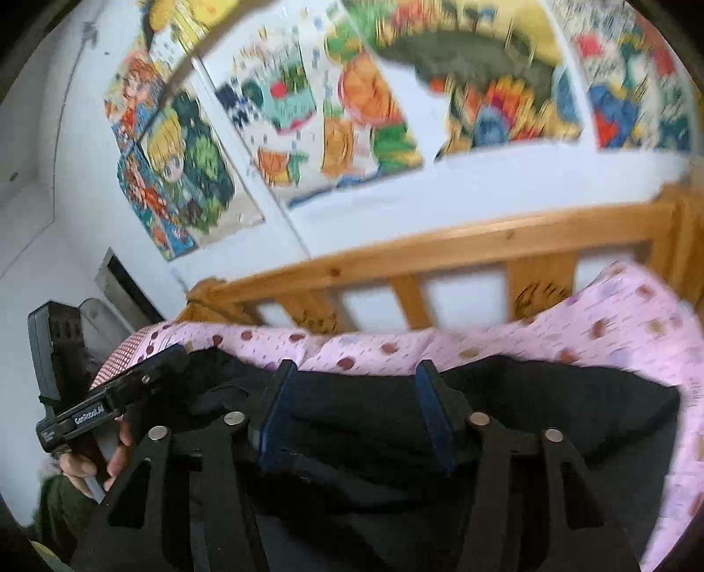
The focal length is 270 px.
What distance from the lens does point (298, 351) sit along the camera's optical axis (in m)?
0.298

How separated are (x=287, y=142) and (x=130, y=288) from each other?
1.155m

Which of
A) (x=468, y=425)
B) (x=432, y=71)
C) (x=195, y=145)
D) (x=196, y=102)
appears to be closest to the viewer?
(x=468, y=425)

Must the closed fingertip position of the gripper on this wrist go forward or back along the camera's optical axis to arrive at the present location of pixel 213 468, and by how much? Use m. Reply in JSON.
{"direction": "back", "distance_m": 0.077}

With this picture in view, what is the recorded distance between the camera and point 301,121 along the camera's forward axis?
35.1cm

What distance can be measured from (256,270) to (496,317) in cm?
53.6

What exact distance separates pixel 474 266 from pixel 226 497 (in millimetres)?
440

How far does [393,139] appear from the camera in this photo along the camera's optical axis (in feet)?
1.106

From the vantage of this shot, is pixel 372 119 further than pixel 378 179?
No

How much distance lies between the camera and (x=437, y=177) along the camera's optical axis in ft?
1.168

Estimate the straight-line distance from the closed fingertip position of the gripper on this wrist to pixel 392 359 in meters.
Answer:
0.137

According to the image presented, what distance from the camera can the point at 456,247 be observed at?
35.4 cm

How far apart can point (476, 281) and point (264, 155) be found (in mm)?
425

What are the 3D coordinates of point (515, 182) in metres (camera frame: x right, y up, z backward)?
(0.231, 0.166, -0.317)

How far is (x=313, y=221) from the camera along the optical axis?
47.6cm

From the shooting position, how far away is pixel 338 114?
1.083 feet

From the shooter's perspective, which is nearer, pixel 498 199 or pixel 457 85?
pixel 457 85

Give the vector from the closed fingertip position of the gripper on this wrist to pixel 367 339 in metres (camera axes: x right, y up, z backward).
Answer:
(0.013, -0.009, -0.170)

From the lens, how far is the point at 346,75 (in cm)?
28.5

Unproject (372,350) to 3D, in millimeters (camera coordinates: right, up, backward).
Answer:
(18, -53, -277)

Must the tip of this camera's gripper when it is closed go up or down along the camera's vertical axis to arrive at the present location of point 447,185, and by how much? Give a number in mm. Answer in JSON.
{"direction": "up", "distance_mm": 202}

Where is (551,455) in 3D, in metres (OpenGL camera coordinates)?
(0.054, -0.043, -0.051)

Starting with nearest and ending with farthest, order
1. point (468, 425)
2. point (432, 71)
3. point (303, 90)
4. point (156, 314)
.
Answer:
1. point (468, 425)
2. point (432, 71)
3. point (303, 90)
4. point (156, 314)

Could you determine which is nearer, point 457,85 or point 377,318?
point 457,85

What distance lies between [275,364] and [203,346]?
111 mm

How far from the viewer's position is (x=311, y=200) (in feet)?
1.464

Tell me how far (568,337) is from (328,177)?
1.296ft
